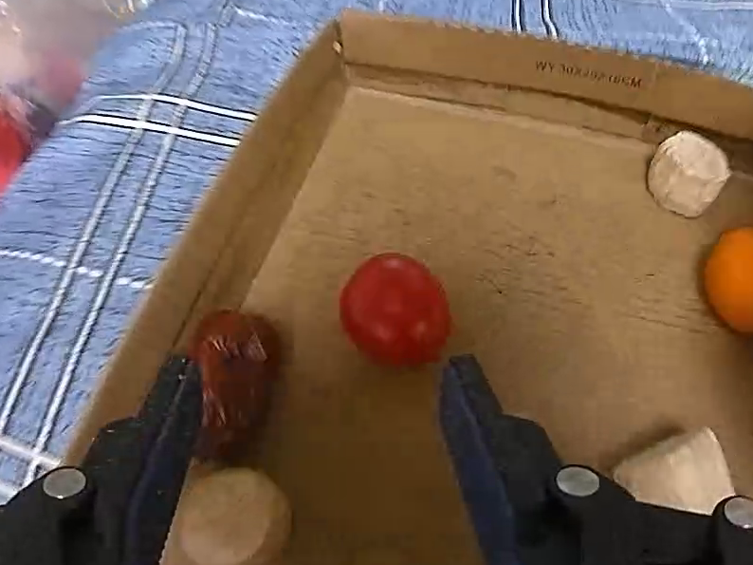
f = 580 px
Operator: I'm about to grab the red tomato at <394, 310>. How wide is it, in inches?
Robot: 1.2
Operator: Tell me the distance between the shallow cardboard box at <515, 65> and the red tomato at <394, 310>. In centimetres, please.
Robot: 11.3
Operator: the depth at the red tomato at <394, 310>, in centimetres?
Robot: 15.4
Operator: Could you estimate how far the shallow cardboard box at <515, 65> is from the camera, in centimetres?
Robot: 20.9
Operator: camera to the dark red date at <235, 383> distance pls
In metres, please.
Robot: 0.151
